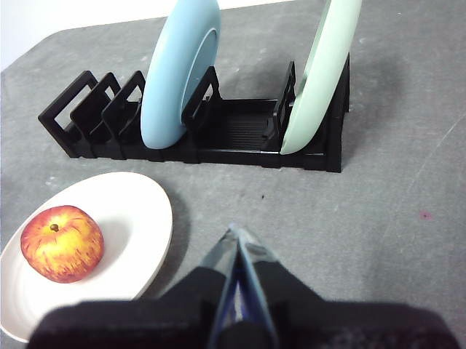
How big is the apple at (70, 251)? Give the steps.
Actual size ≈ 7.7 cm
Edges: (35, 216), (90, 271)
Size in the image = sqrt((90 - 35)^2 + (271 - 216)^2) = 78 px
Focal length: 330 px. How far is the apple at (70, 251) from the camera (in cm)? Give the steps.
Depth = focal length * actual size / size in the image = 330 * 7.7 / 78 = 32.6 cm
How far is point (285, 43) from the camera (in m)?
0.585
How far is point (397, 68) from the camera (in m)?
0.461
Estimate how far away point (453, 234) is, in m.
0.288
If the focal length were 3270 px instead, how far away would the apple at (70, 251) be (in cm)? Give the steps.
Depth = focal length * actual size / size in the image = 3270 * 7.7 / 78 = 322.8 cm
